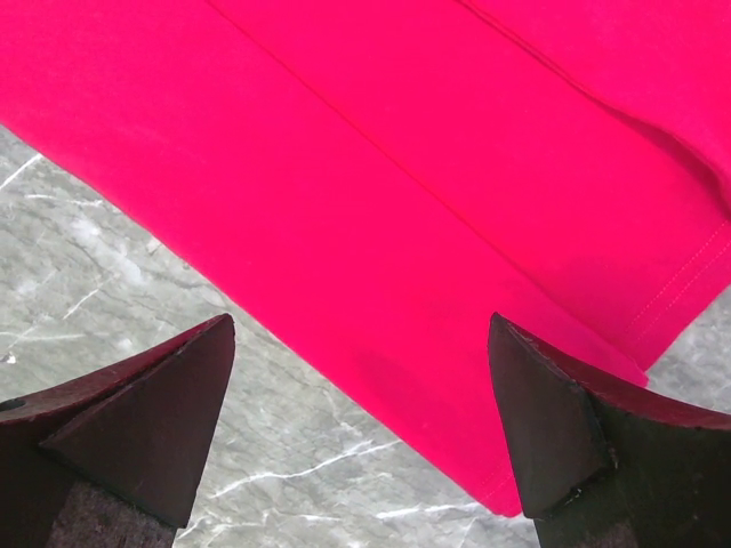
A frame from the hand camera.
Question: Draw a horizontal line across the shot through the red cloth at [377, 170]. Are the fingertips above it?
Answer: no

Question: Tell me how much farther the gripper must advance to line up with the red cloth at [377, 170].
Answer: 0.094m

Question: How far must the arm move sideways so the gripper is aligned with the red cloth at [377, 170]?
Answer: 0.006m to the right

